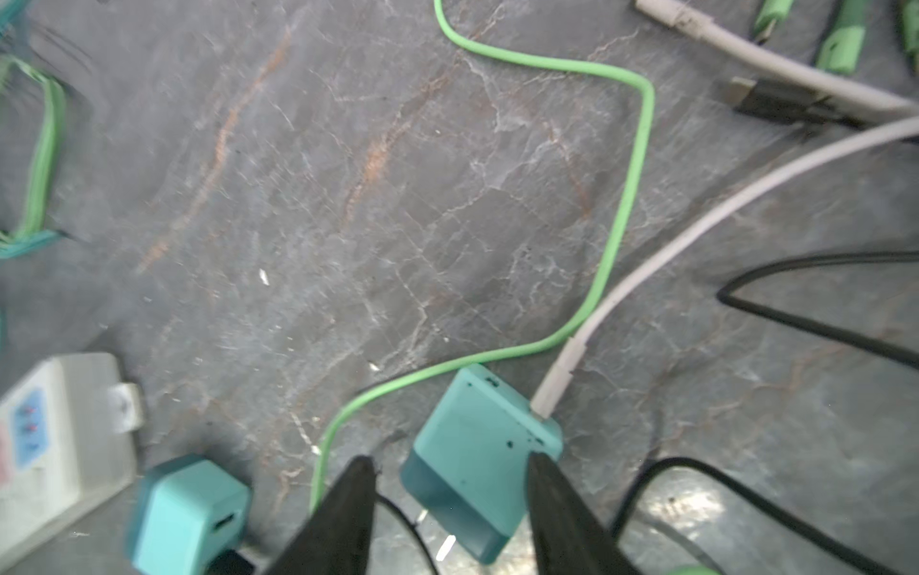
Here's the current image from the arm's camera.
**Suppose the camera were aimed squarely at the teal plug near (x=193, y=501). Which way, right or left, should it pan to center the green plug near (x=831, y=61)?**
right

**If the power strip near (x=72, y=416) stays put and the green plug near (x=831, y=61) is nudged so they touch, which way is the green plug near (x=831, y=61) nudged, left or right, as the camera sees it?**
left

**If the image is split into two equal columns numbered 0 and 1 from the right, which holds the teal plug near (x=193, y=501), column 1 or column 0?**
column 1

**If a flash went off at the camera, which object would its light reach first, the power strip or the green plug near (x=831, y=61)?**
the green plug

